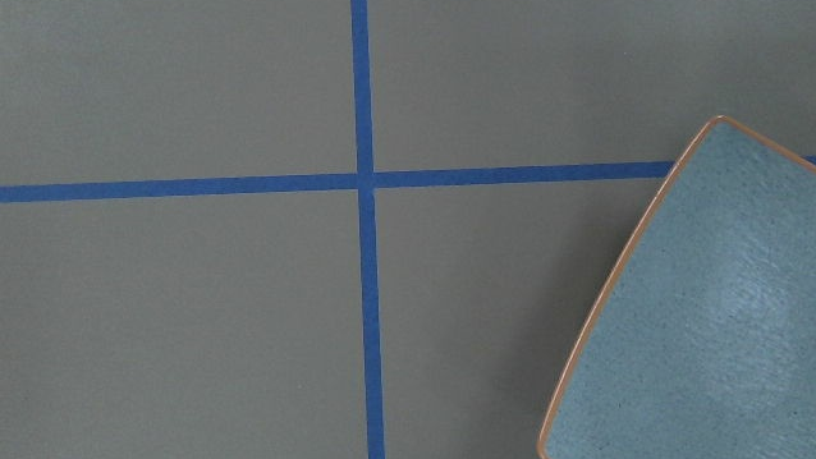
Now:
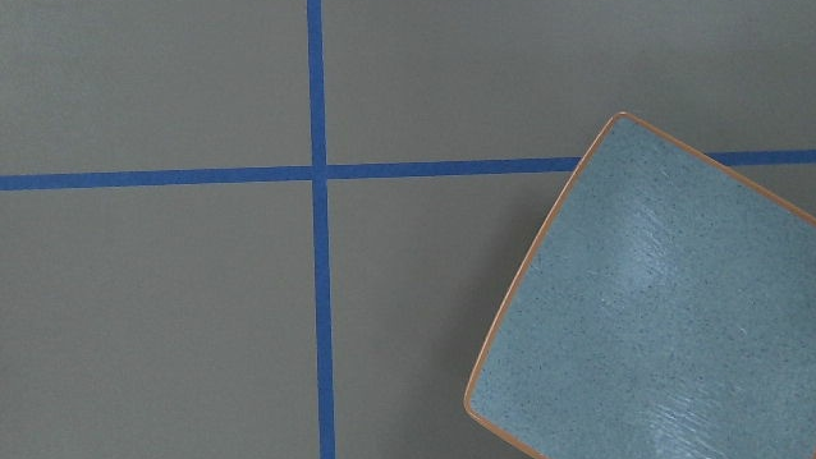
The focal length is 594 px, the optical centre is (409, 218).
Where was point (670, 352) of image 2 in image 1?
[763, 385]
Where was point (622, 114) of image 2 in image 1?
[720, 118]
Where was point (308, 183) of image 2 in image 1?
[354, 192]
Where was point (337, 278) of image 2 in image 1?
[385, 297]
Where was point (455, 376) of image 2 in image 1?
[517, 404]
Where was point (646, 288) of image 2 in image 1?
[737, 313]
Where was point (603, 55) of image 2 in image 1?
[682, 45]
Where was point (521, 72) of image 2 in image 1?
[589, 64]
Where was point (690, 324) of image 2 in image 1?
[785, 353]
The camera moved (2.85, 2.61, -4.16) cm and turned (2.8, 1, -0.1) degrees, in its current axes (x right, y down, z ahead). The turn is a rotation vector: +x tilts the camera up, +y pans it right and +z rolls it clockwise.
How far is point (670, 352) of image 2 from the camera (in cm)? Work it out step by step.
Match in image 1: (763, 385)
Lens distortion: small
Corrected for the turn = (763, 385) rotated by (-2.8, -1, 0.1) degrees = (754, 416)
Disparity in x = 754 - 670 = 84 px
Pixels from centre = 754 - 409 = 345 px
Depth = (focal length * move right - pixels from centre * move ahead) / disparity = (594 * 2.85 - 345 * (-4.16)) / 84 = (1692.9 - (-1435.2)) / 84 = 3128.1 / 84 = 37.2 cm
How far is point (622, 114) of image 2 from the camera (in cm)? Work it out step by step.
Match in image 1: (720, 118)
Lens distortion: small
Corrected for the turn = (720, 118) rotated by (-2.8, -1, 0.1) degrees = (705, 149)
Disparity in x = 705 - 622 = 83 px
Pixels from centre = 705 - 409 = 296 px
Depth = (focal length * move right - pixels from centre * move ahead) / disparity = (594 * 2.85 - 296 * (-4.16)) / 83 = (1692.9 - (-1231.36)) / 83 = 2924.26 / 83 = 35.2 cm
